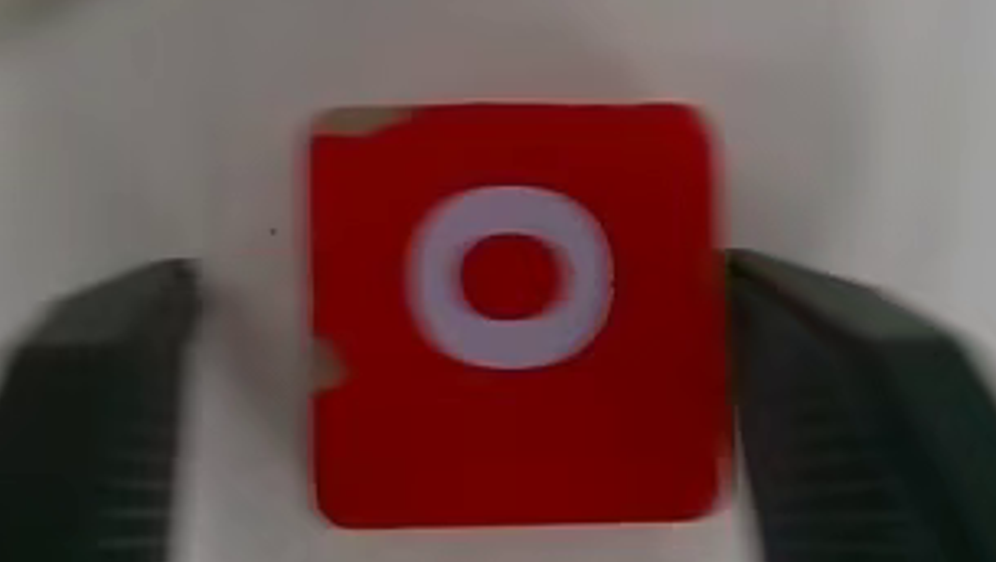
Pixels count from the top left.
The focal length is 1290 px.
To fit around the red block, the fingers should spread 3.2 centimeters.
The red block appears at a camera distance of 10.1 centimeters.
